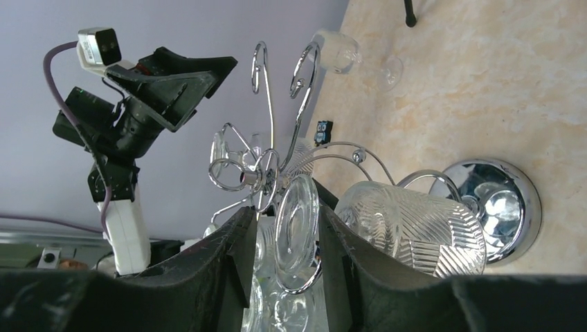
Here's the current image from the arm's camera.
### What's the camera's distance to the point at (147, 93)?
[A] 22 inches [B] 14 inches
B

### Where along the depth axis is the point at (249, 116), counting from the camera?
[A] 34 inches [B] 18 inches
A

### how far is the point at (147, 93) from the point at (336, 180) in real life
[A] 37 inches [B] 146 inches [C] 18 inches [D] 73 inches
C

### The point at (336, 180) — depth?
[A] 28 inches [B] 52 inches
A

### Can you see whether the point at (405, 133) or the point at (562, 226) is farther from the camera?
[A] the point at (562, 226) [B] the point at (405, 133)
B

